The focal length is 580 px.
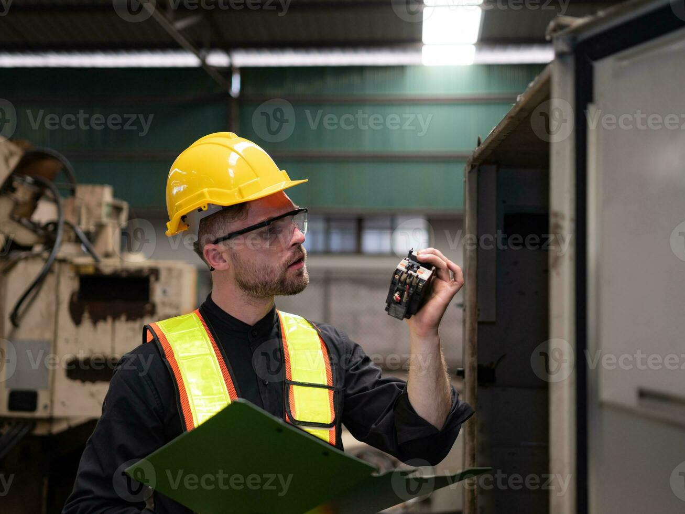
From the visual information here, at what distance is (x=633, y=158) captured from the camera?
115 centimetres

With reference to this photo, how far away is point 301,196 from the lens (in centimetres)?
929

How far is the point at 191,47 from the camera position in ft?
25.5

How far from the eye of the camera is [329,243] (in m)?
9.27

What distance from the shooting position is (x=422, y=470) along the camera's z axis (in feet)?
13.3

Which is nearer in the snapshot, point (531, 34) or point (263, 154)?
point (263, 154)

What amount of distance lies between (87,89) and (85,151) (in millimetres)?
1056

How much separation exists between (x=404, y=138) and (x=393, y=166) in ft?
1.59

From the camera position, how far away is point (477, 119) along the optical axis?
30.1 feet

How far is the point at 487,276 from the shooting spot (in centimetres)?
239

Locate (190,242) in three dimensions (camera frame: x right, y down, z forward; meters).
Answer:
(-0.53, -0.05, 2.03)

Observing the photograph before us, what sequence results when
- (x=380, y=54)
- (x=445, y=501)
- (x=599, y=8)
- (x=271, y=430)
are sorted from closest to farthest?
(x=271, y=430)
(x=445, y=501)
(x=599, y=8)
(x=380, y=54)

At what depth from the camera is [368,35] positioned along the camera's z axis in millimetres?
8757

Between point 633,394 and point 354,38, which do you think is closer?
point 633,394

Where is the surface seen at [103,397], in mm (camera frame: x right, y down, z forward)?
(-1525, 895, 3687)

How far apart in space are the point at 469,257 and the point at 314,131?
7365 mm

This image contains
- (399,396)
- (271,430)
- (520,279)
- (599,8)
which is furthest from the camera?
(599,8)

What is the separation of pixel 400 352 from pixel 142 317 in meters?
5.29

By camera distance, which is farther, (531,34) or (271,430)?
(531,34)

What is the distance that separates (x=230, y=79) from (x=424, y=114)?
3180 millimetres

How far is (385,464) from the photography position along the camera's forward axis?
5.69 metres

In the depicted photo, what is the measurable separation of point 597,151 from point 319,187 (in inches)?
321

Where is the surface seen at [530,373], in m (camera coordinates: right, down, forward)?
(0.81, 0.50, 2.49)
